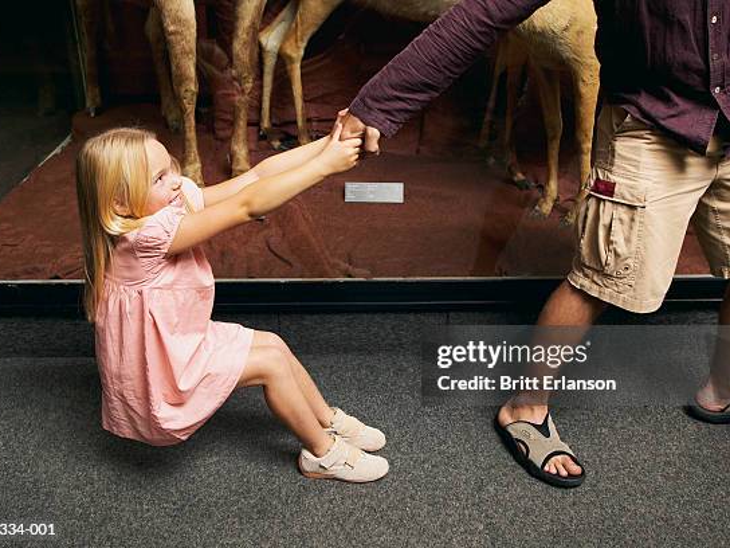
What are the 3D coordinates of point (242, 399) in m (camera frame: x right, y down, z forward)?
(-0.41, 0.42, 2.35)

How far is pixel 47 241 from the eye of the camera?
2446mm

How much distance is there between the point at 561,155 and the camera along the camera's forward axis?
2516 mm

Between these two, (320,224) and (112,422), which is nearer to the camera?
(112,422)

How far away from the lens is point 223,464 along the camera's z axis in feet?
6.72

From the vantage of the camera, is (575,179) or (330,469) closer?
(330,469)

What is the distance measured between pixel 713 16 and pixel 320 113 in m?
1.20

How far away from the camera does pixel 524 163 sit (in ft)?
8.31

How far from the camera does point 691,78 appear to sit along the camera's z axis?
5.39 ft

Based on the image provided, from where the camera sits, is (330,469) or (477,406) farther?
(477,406)

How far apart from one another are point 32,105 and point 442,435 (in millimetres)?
1745

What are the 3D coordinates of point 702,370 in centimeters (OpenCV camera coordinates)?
(118, 34, 252)

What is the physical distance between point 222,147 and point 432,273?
0.85 metres

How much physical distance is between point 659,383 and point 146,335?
5.64 ft

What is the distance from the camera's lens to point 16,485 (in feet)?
6.40

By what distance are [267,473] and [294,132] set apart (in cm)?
110

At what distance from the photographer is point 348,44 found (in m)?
2.31

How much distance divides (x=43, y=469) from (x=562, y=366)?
1.59m

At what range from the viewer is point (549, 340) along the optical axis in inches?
79.2

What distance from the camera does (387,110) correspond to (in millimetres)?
1611

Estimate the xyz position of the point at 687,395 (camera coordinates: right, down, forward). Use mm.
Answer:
(1065, 401, 2377)
